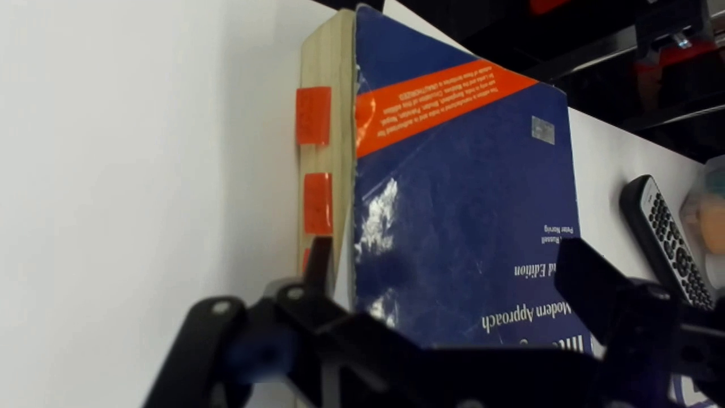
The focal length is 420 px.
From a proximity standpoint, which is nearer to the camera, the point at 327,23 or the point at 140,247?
the point at 140,247

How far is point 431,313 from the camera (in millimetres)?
188

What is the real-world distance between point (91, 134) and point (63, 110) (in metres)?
0.012

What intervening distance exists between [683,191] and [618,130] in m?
0.176

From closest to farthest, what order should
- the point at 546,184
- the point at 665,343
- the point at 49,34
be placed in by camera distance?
1. the point at 665,343
2. the point at 49,34
3. the point at 546,184

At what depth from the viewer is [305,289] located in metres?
0.118

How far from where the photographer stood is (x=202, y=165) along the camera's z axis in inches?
7.22

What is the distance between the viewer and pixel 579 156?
366mm

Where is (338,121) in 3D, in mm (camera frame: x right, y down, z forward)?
(-12, -36, 179)

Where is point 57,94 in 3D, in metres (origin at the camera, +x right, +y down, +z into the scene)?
(-0.116, -0.042, 0.156)

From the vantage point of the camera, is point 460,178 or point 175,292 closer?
point 175,292

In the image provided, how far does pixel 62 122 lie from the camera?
0.511 feet

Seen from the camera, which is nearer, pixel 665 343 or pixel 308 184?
pixel 665 343

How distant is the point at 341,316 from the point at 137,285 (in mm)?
107

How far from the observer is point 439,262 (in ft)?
0.638

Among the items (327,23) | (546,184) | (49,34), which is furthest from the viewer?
(546,184)

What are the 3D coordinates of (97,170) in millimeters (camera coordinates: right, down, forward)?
(-104, -14, 161)

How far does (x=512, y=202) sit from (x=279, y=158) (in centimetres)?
12.9

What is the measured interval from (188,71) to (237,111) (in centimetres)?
2.6

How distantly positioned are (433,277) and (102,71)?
0.163 m

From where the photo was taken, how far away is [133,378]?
160mm

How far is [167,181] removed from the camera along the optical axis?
175 millimetres

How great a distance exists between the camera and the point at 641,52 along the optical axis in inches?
12.17
